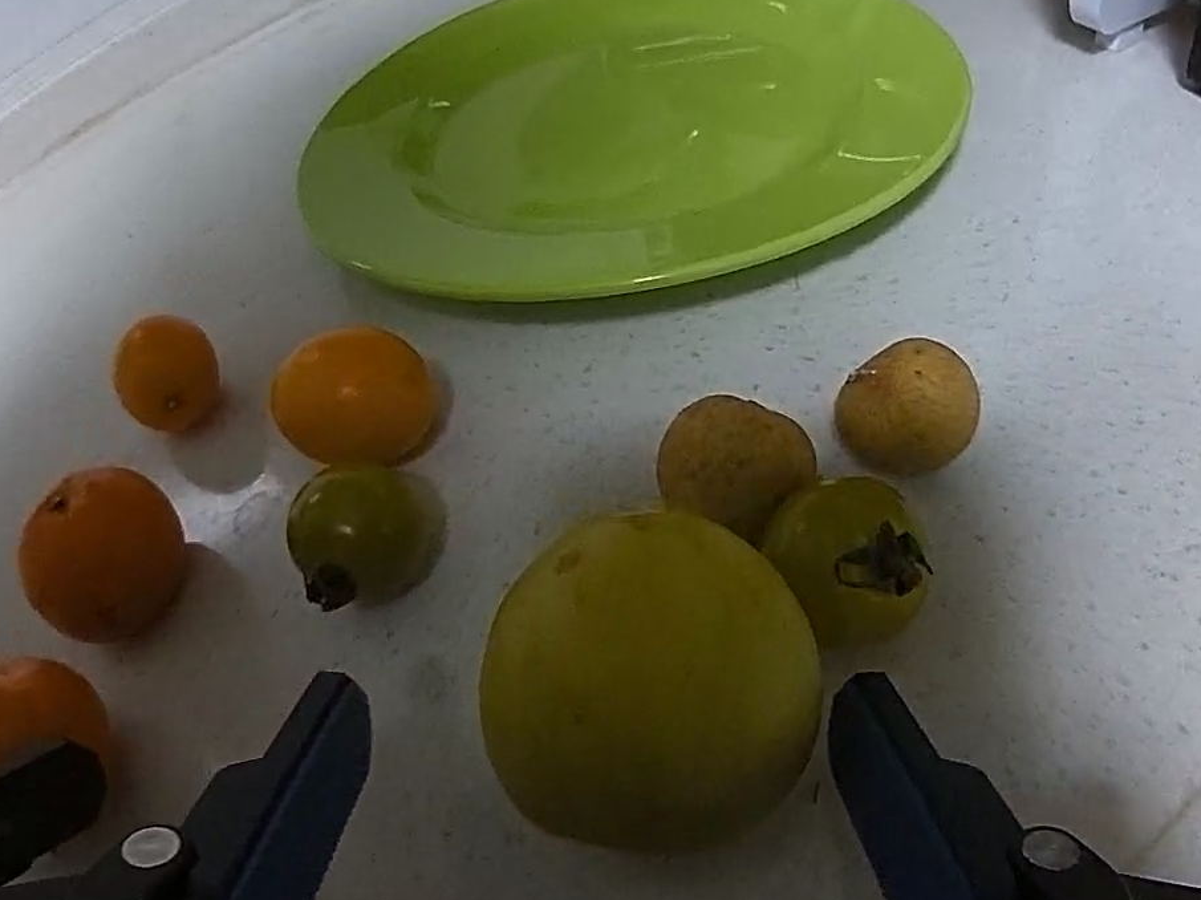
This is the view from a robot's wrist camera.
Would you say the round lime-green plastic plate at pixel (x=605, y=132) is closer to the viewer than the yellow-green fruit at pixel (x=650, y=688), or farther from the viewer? farther
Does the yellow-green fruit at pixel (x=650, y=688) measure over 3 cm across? yes
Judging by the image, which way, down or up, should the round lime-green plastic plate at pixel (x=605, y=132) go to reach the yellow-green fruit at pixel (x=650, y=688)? down
